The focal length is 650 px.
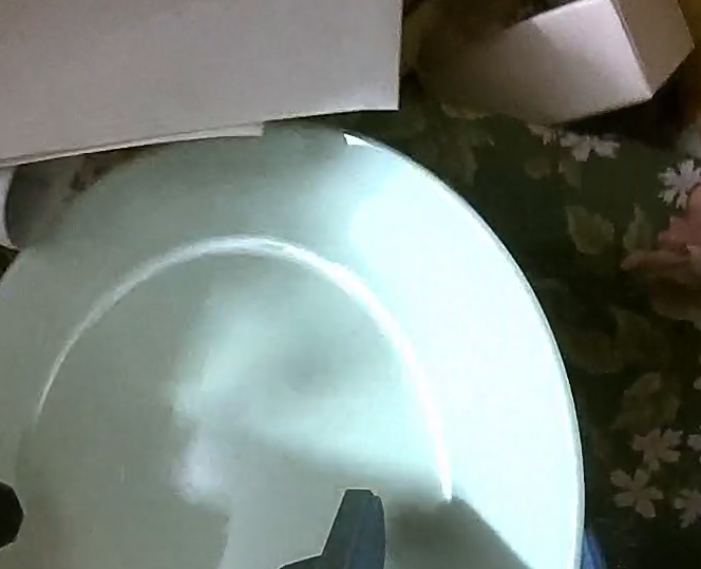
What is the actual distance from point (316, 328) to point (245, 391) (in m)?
0.025

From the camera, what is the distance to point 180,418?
170 millimetres

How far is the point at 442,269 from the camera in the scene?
137 millimetres

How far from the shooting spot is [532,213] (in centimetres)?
22.2

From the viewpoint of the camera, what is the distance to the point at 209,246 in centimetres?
17.7

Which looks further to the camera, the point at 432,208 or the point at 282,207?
the point at 282,207

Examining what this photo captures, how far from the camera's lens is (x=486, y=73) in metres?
0.217

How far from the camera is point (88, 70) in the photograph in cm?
21.6

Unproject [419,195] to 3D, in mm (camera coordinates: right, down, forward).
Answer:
(15, -19, 141)

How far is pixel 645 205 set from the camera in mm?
212

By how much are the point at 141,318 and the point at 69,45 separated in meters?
0.126

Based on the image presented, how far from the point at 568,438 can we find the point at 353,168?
0.079 m

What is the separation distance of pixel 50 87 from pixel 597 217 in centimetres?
20.5

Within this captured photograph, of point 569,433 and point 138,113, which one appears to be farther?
point 138,113

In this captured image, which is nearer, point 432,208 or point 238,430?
point 432,208

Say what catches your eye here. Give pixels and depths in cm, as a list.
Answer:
- mint plate [254, 416]: 15.9 cm

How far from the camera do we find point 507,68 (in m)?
0.215

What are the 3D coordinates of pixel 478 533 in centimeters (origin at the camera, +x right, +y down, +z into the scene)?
(2.3, 4.7, 11.4)
